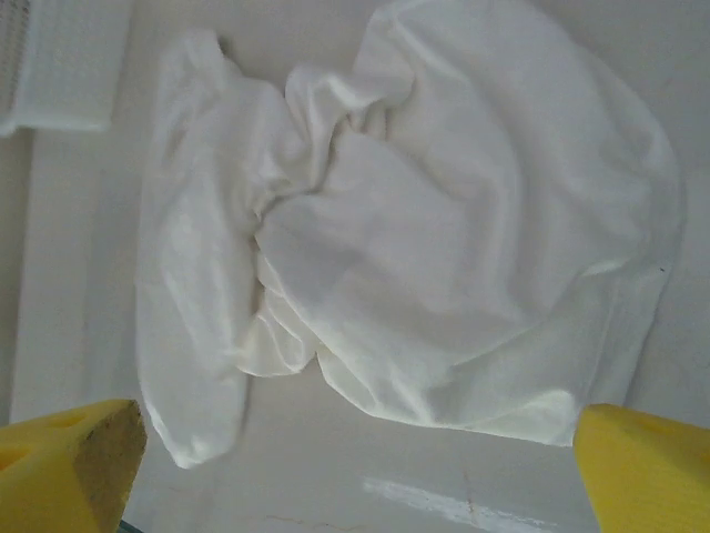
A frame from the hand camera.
between pixel x=510, y=455 and pixel x=158, y=434 which is further from camera
Return JSON. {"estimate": "pixel x=158, y=434"}
What distance is pixel x=54, y=88 from the camera at? Measure in inches. Return JSON. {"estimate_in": 17.1}
Is pixel x=387, y=240 or pixel x=110, y=221 the nearer one? Return JSON. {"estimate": "pixel x=387, y=240"}
i need the depth for pixel x=389, y=442
Measure in inches. Return JSON. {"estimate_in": 11.0}
Please give distance of pixel x=510, y=455 from pixel x=387, y=240. Measure in inches. Return JSON. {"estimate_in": 5.7}
So how far is pixel x=54, y=88 from pixel x=663, y=130? Measure in inches. Return JSON. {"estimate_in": 20.4}
